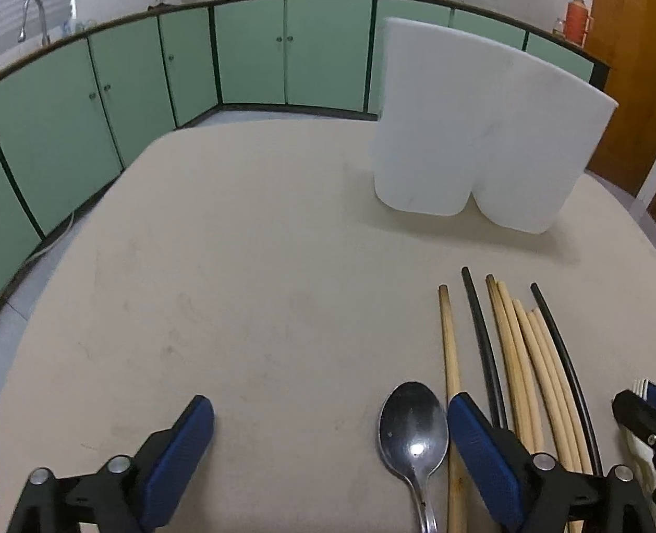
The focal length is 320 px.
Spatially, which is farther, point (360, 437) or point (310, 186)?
point (310, 186)

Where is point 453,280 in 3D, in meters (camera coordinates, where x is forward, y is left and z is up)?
(0.166, -0.068, -0.006)

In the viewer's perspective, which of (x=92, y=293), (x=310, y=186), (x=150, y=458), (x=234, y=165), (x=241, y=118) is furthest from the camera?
(x=241, y=118)

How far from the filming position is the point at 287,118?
163.7 centimetres

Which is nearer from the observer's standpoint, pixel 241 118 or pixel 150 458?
pixel 150 458

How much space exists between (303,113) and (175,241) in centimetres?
172.9

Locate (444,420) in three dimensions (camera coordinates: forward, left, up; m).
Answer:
(0.104, -0.044, -0.056)

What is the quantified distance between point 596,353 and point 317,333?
163 millimetres

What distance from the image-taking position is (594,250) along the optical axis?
197 millimetres

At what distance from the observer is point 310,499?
0.091m

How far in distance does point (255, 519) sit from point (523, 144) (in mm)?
228

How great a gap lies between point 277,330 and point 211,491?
0.076m

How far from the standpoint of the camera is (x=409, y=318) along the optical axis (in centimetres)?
14.7

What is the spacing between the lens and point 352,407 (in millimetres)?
117

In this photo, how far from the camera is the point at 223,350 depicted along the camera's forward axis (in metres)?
0.132

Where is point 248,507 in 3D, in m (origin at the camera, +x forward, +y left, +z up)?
(0.088, 0.029, -0.085)

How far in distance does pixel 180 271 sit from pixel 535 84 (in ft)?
0.721

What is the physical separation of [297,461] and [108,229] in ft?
0.664

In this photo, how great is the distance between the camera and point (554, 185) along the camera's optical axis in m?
0.168

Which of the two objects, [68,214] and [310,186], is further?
[68,214]

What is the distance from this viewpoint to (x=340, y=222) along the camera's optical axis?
0.636ft

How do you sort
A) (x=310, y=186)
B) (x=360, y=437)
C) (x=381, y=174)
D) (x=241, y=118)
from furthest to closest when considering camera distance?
(x=241, y=118), (x=310, y=186), (x=381, y=174), (x=360, y=437)

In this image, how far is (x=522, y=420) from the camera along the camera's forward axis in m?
0.106
